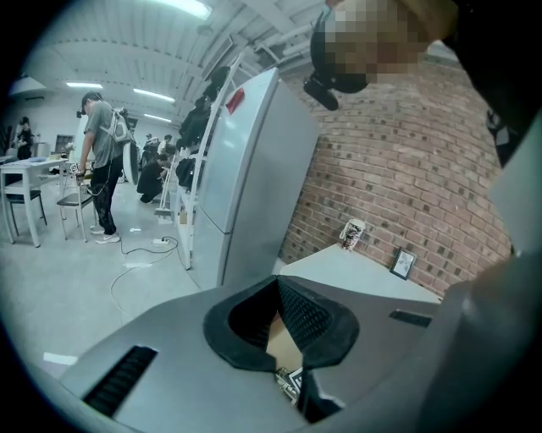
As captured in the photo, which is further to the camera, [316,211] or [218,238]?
[316,211]

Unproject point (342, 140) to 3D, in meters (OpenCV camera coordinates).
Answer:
(0.481, -0.516, 0.756)

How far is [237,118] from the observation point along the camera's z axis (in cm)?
54.9

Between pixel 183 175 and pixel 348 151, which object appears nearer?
pixel 348 151

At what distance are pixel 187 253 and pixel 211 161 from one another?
0.83 m

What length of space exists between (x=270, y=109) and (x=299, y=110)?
8.78 inches

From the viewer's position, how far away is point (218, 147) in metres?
0.68

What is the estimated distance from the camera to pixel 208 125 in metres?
0.74

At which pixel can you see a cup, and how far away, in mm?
(351, 233), 629 mm

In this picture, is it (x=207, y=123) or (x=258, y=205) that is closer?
(x=258, y=205)

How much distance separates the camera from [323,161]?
85.7 centimetres

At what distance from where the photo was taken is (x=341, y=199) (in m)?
0.77

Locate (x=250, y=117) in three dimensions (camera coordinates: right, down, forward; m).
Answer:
(-0.102, -0.426, 0.479)

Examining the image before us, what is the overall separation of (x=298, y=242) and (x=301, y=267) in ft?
1.97

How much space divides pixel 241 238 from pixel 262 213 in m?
0.18

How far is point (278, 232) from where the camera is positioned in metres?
0.90

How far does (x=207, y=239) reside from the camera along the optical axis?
71.9 centimetres

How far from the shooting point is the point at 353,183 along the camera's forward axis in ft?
2.36

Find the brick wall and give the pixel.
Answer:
(423, 169)
